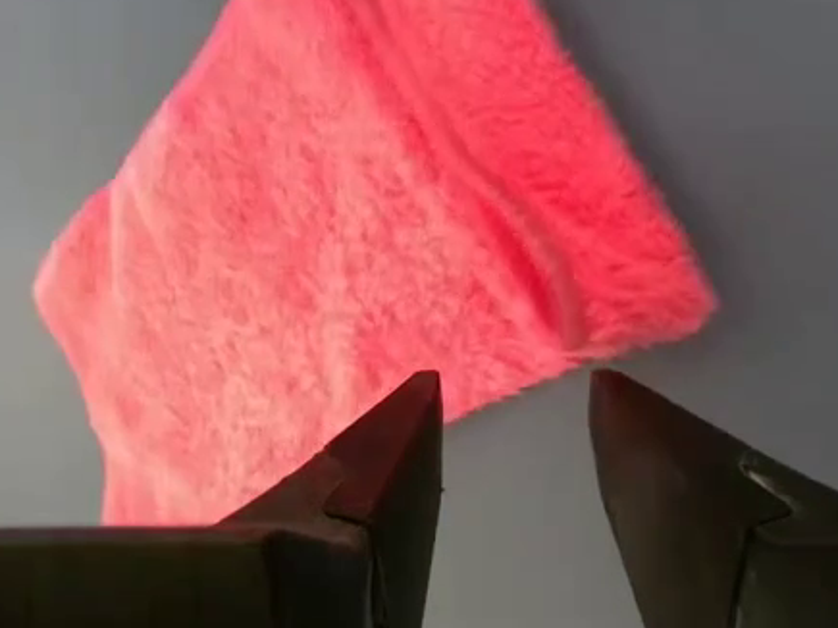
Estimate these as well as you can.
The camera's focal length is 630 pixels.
pointing line of jaws within 2 cm of the towel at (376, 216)
Write 1 for yes and 0 for no. 0
If we only count the gripper's forward direction, how far is the towel from the fingertips? Roughly is fine. Only counting the approach direction, the towel is forward of the fingertip plane by 6 cm.
